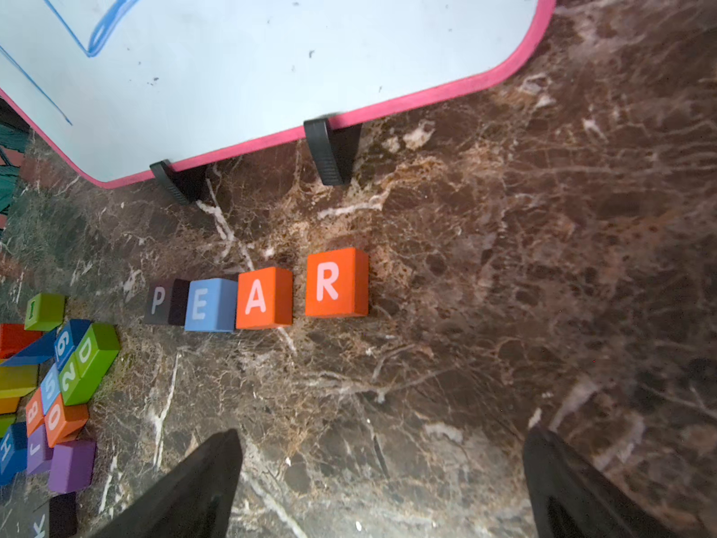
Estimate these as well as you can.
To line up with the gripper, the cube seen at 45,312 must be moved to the right in this image.
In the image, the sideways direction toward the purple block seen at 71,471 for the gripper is left.
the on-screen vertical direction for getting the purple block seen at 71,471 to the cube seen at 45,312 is up
